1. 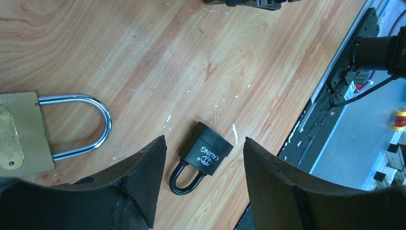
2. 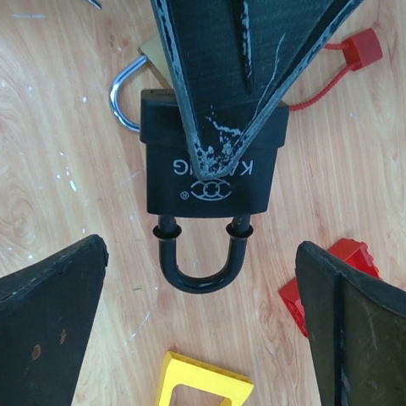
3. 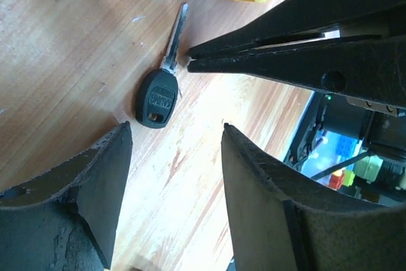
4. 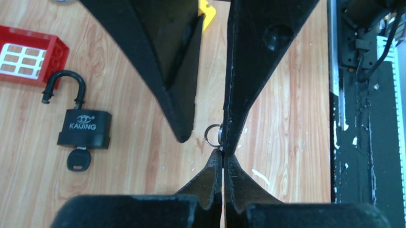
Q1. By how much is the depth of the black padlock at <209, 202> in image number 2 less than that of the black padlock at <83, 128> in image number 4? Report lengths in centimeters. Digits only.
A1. 13

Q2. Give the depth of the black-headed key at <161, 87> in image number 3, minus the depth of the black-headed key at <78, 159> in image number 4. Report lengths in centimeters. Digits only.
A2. -12

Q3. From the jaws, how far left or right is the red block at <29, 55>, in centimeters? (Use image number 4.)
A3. 27 to the left

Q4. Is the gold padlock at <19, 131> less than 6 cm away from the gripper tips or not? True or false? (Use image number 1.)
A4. False

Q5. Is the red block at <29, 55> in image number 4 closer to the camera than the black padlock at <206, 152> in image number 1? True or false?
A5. False

